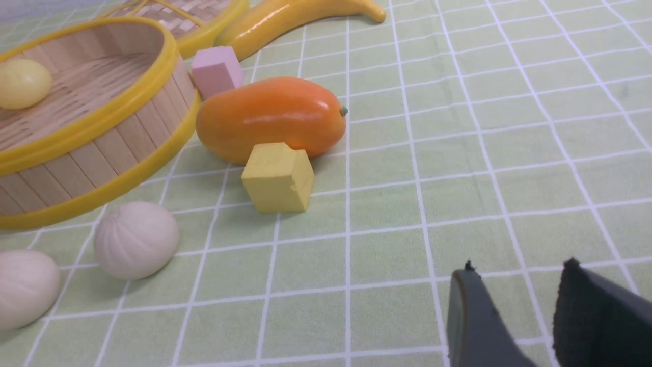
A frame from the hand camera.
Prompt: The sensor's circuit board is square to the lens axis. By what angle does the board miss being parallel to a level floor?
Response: 48 deg

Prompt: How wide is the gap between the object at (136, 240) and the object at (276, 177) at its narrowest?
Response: 50mm

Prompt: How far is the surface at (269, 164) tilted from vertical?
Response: 89 deg

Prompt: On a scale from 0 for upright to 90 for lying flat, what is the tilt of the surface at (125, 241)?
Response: 49 deg

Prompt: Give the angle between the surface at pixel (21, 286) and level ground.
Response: 62 deg

